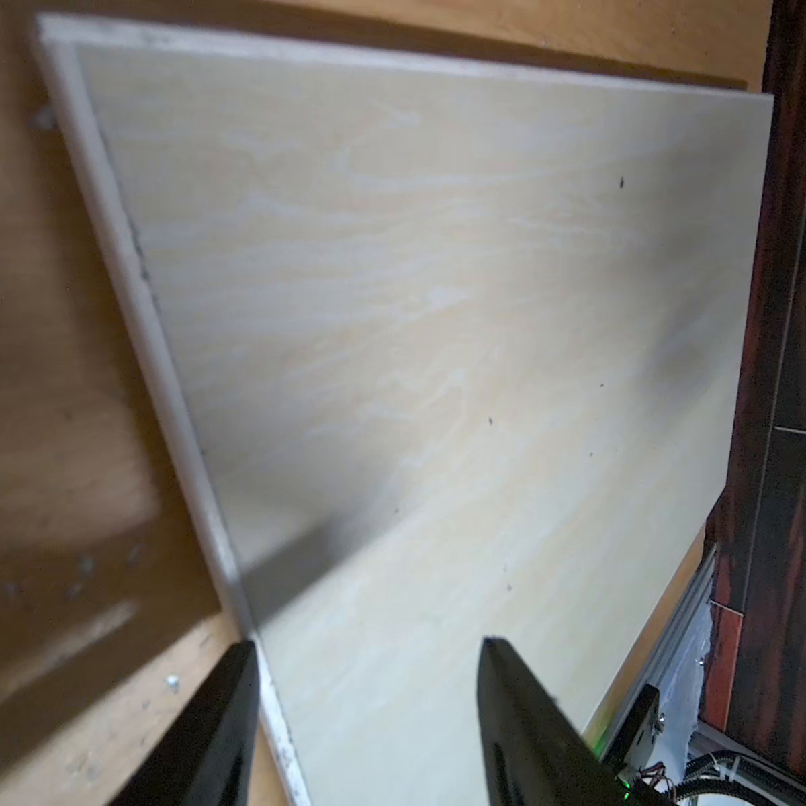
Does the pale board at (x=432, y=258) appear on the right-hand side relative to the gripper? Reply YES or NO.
YES.
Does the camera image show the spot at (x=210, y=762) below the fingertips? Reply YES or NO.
YES.
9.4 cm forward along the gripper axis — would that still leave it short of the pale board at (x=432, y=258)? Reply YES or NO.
NO.
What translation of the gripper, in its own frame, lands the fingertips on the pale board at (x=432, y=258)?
1.8 cm to the right, 6.8 cm up and 5.6 cm forward.
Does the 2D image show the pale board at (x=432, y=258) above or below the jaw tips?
Above.
